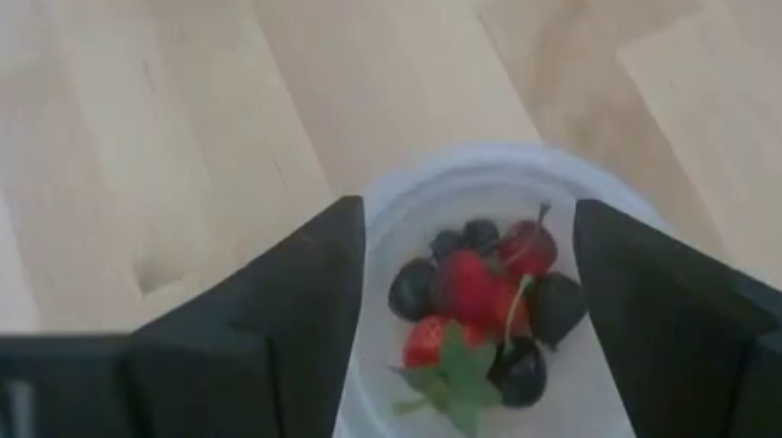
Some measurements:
**Based on this photo, does the end effector appear right of the dark fruit at (518,369)? Format: JSON**
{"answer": false}

**Which way does the dark fruit at (518,369) have to go in the picture to reach the bright red fruit at (462,290)? Up or down? Format: JSON**
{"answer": "up"}

**Is a 10 centimeters forward movement of the gripper going to undershoot the bright red fruit at (462,290) with the fingertips? Format: JSON**
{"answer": false}

